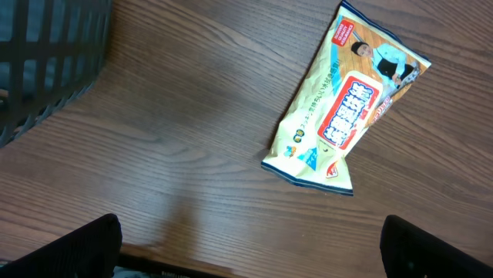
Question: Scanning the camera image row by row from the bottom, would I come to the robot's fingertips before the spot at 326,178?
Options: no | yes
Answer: yes

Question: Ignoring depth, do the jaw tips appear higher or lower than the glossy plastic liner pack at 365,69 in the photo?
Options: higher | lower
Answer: lower

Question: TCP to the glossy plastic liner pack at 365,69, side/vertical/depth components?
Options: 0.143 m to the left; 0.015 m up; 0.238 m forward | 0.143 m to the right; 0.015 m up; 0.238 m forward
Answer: 0.143 m to the right; 0.015 m up; 0.238 m forward

